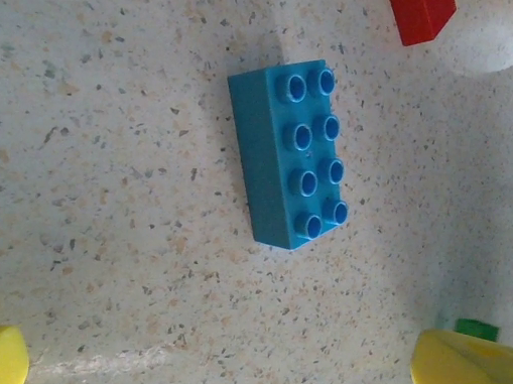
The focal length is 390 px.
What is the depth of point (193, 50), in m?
0.129
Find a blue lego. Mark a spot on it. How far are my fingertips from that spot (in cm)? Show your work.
Where the fingertips would meet: pixel (217, 349), depth ~ 9.3 cm
Blue lego: pixel (288, 156), depth ~ 13.4 cm
Ahead = object depth - fingertip depth = 13.4 - 9.3 = 4.1 cm
Right of the fingertips ~ 2.5 cm
Down from the fingertips ~ -5.1 cm
Straight-line distance = sqrt(ahead**2 + right**2 + down**2) = sqrt(4.1**2 + 2.5**2 + (-5.1)**2) = 7.0 cm
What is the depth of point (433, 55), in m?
0.229
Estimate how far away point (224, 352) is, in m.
0.151
